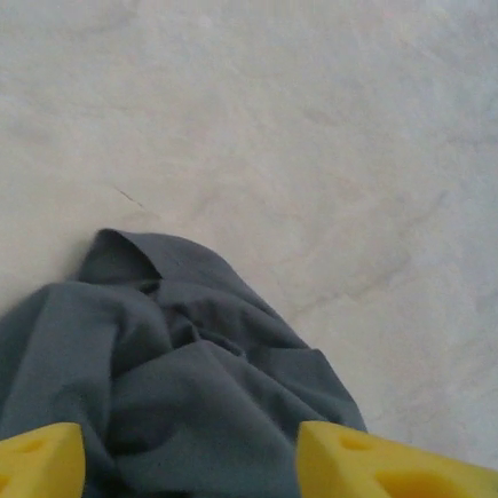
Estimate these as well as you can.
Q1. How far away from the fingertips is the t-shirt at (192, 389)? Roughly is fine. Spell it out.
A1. twelve centimetres

